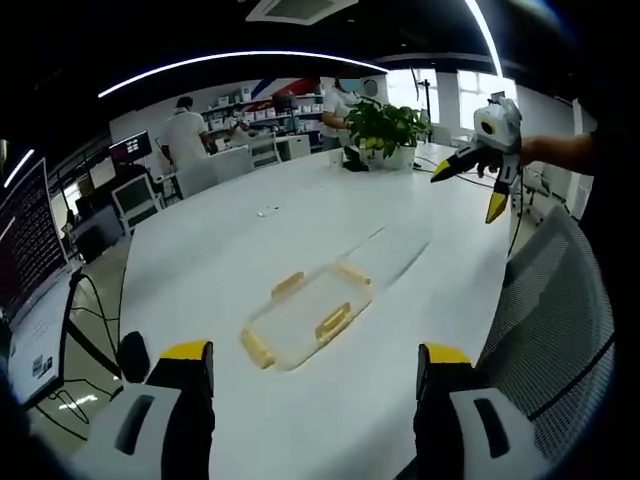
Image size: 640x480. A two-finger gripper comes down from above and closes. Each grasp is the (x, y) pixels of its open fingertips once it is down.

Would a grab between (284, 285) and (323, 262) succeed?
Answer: No

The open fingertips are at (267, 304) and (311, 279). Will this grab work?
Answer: Yes

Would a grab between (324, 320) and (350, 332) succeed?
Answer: Yes

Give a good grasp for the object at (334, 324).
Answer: [[303, 342], [362, 312]]

